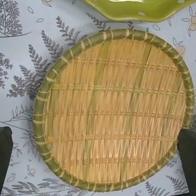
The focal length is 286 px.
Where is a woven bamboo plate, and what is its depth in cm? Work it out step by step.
Pixel: (115, 110)
Opposite edges: (74, 185), (151, 34)
Size in the image = √((151 − 74)² + (185 − 34)²) = 169 px
Physical size ≈ 17.4 cm
Depth = focal length × physical size / size in the image = 286 × 17.4 / 169 = 29.4 cm
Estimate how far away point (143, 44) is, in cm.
28.3
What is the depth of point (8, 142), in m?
0.146
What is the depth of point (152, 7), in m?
0.280
